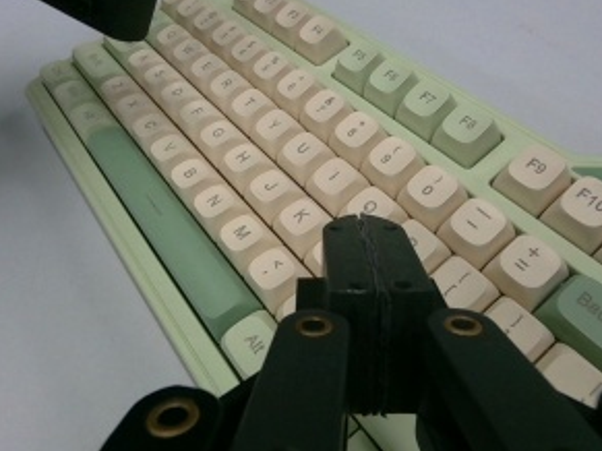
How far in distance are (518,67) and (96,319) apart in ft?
0.74

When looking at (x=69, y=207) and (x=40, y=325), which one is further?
(x=69, y=207)

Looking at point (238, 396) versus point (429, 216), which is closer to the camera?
point (238, 396)

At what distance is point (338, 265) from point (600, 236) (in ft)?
0.30

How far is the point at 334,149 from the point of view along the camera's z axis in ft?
0.56

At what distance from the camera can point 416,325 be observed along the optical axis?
0.242 ft

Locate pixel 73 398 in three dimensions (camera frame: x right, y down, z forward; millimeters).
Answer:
(-81, 62, 164)

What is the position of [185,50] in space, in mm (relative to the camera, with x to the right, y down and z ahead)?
(-57, -86, 223)

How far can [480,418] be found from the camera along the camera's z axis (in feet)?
0.16

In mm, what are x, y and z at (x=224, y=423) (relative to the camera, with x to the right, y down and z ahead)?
(-9, 25, 57)

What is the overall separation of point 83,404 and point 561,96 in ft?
0.78

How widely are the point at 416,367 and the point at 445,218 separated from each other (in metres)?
0.08

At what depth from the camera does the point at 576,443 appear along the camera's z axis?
0.148ft

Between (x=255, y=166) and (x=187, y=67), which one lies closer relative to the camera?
(x=255, y=166)

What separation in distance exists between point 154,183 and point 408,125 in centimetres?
10.1

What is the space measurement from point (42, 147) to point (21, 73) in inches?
3.26

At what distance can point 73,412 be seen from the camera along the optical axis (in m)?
0.16

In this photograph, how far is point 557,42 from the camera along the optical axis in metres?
0.22

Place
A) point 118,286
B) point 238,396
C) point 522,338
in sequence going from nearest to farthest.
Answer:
point 238,396, point 522,338, point 118,286

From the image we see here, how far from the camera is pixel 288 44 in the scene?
0.21 meters

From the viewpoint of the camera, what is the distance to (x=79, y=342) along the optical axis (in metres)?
0.18

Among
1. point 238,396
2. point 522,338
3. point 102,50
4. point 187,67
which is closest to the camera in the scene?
point 238,396

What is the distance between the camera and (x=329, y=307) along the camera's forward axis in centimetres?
7.6
